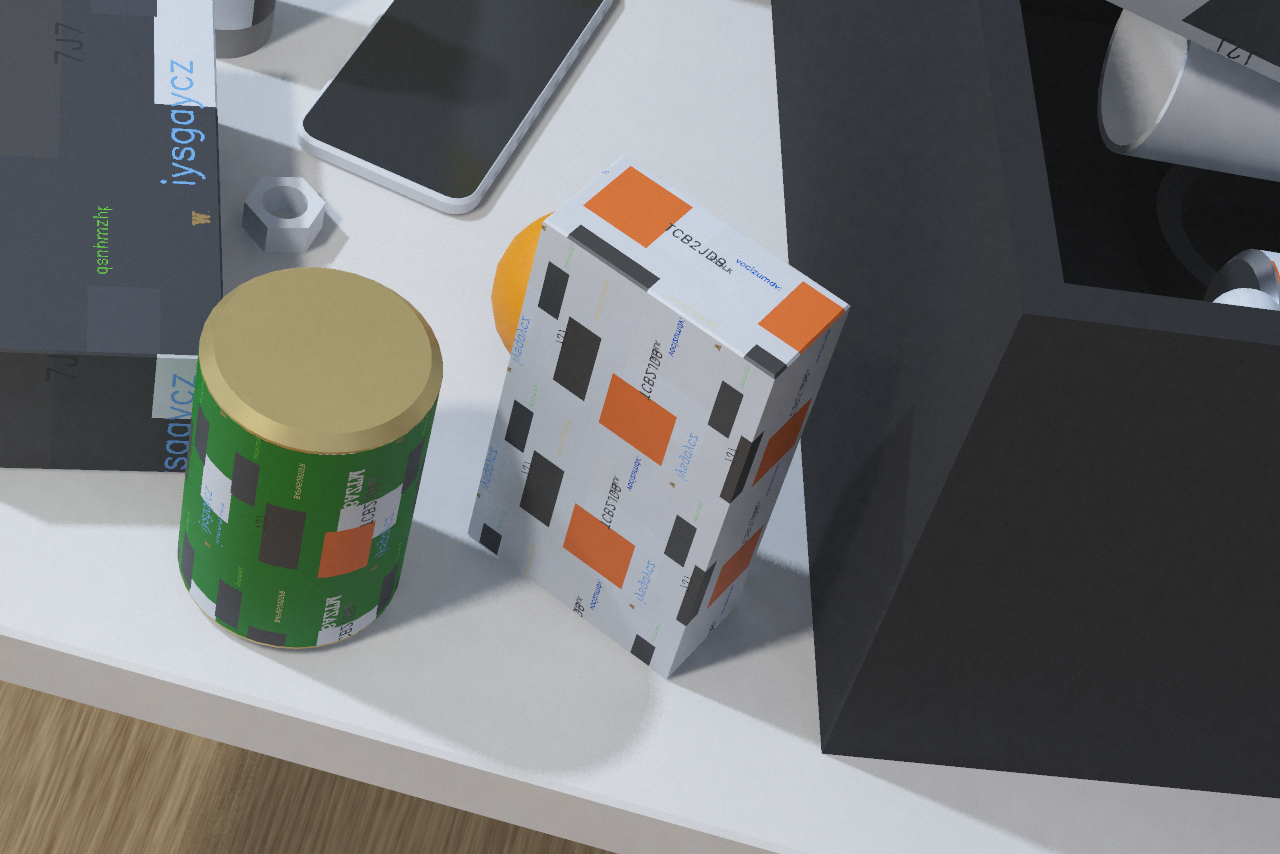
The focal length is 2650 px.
the nut or the box at (650, 411) farther away = the nut
distance camera to the can at (305, 454) = 30.8 inches
the can at (305, 454) width = 2.8 inches
the can at (305, 454) measured length = 4.9 inches
